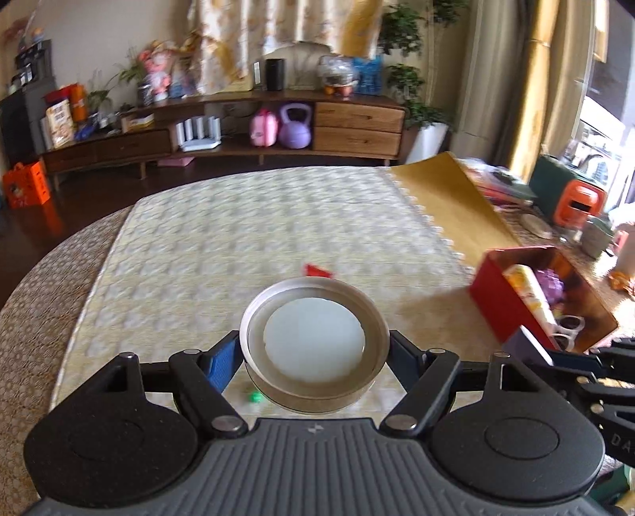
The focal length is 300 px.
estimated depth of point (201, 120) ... 1581 mm.
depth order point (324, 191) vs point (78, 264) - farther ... Point (324, 191).
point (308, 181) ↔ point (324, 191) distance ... 52 mm.
